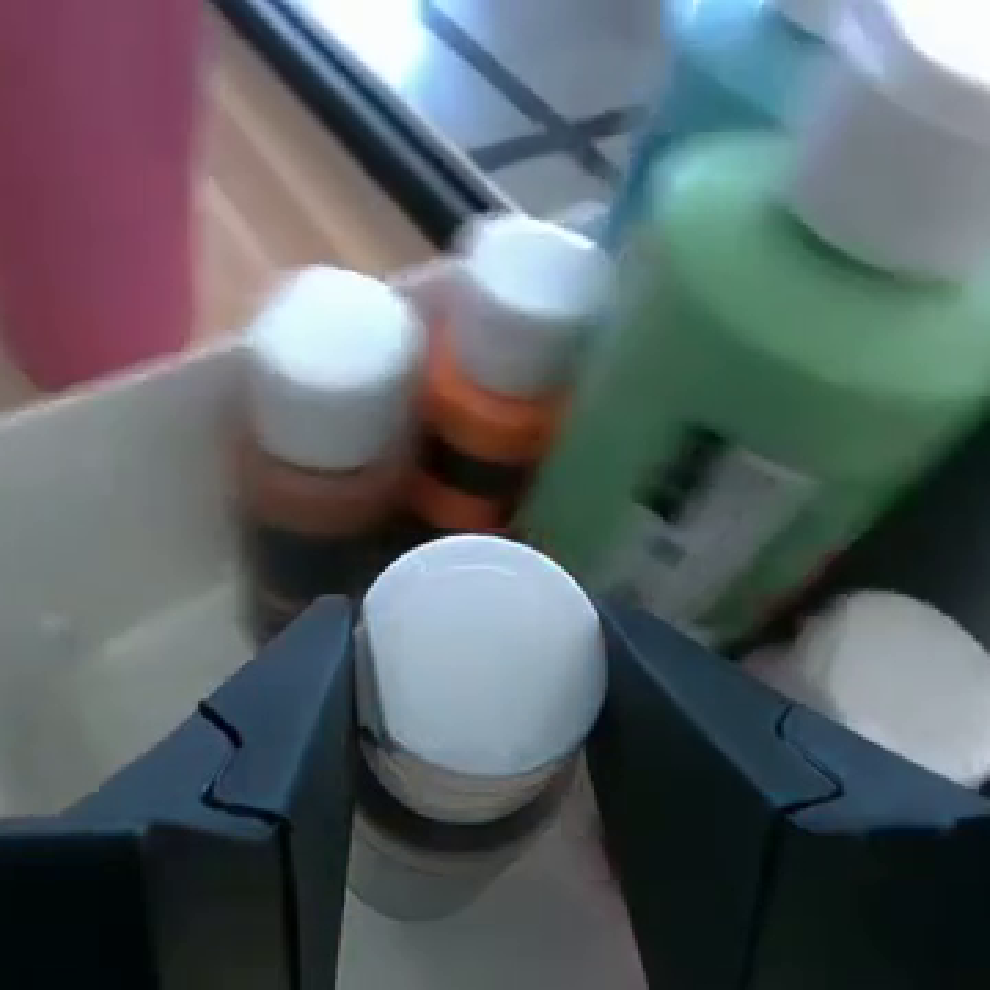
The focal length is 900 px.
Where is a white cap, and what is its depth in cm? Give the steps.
Location: (336, 334)
Edges: (334, 268), (334, 468)
Apparent size = 468 - 268 = 200 px
Physical size ~ 3.3 cm
Distance from the camera = focal length * physical size / apparent size = 900 * 3.3 / 200 = 14.8 cm
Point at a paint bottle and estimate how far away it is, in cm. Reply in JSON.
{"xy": [826, 339], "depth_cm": 10.2}
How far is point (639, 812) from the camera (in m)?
0.089
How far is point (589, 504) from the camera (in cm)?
14.0
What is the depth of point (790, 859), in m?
0.062
